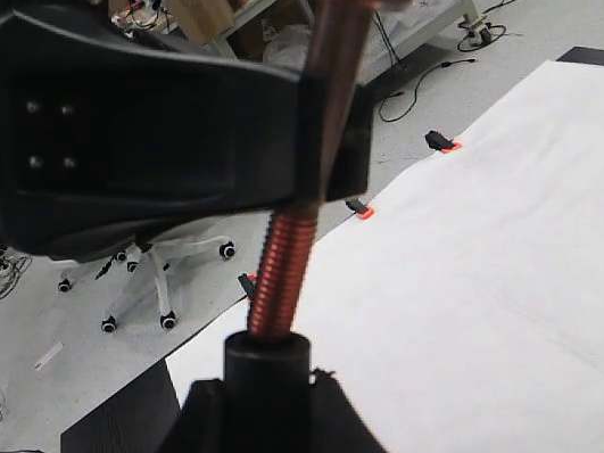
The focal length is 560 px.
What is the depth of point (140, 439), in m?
0.613
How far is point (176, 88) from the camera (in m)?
0.095
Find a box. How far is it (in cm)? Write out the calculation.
Location: (204, 19)
Endpoints: (176, 21), (232, 21)
Apparent size = 232 - 176 = 56 px
Real size: about 21.8 cm
Distance from the camera = focal length * real size / apparent size = 560 * 21.8 / 56 = 218.0 cm
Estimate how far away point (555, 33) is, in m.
2.202
